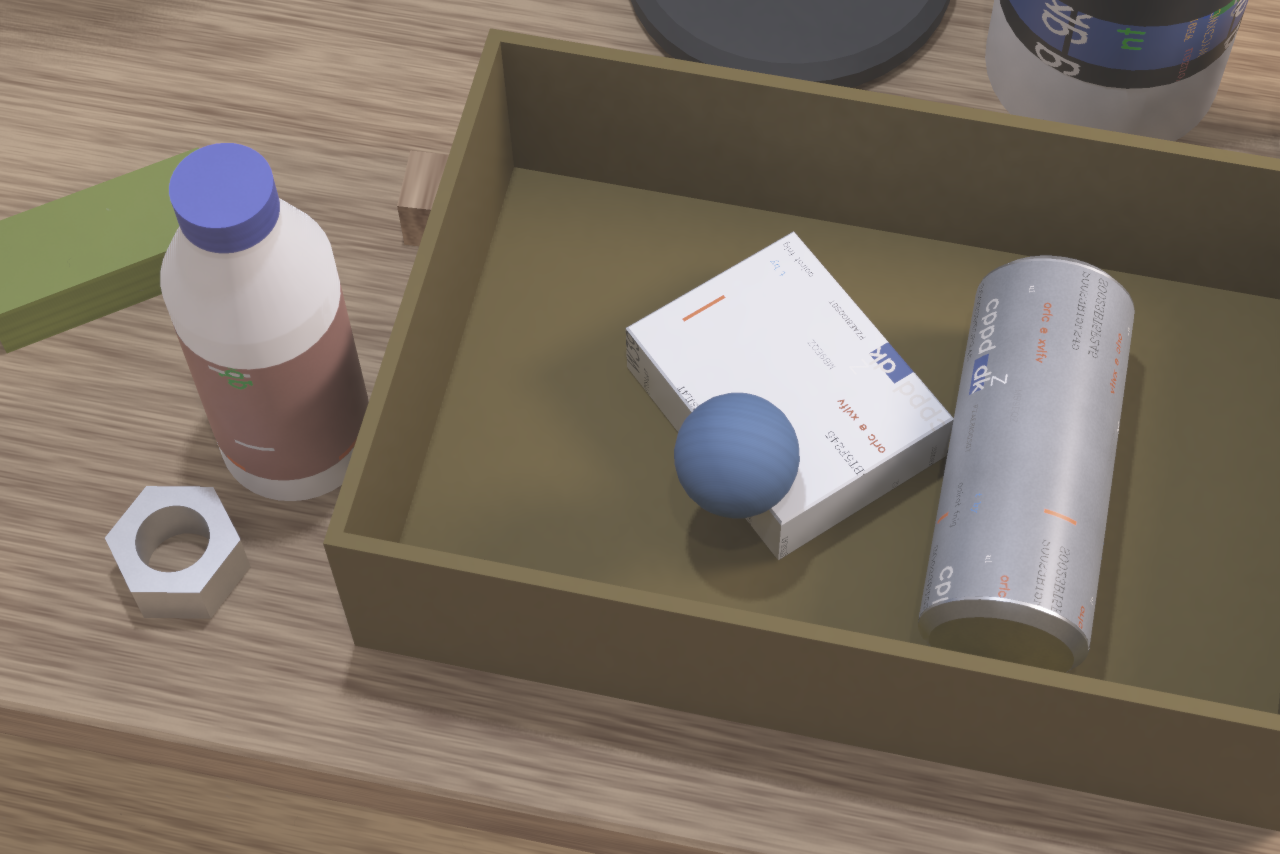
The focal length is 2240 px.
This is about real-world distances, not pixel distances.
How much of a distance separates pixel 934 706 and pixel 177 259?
26.2 centimetres

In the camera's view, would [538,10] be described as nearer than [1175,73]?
No

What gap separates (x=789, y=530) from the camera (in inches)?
28.59

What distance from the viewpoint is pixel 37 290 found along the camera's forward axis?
0.774 meters

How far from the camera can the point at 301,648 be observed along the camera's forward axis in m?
0.732

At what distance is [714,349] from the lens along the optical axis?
0.751 m

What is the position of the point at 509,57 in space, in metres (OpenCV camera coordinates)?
(-0.045, -0.126, 0.766)

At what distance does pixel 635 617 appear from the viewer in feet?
2.176

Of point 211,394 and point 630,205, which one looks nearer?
point 211,394

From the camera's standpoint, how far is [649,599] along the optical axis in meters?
0.656

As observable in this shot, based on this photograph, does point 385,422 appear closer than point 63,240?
Yes

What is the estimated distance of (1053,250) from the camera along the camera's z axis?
79.3 centimetres

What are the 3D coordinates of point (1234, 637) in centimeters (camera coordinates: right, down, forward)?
(19.3, 6.8, 72.5)

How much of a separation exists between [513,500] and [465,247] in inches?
3.48

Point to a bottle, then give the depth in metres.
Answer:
(262,326), 0.668 metres

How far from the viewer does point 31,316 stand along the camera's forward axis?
0.778 meters

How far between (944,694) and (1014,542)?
0.054m

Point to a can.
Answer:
(1030, 466)

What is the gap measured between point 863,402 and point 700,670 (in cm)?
11.3
